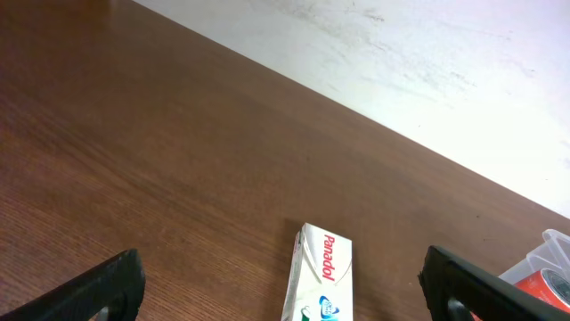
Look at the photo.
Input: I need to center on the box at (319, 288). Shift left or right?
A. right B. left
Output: A.
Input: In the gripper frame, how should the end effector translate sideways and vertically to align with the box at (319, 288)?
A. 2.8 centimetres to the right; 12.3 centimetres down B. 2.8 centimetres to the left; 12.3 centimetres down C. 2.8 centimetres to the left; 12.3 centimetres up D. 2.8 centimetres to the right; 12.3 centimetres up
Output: A.
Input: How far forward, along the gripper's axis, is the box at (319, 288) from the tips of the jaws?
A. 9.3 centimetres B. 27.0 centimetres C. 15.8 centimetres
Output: A.
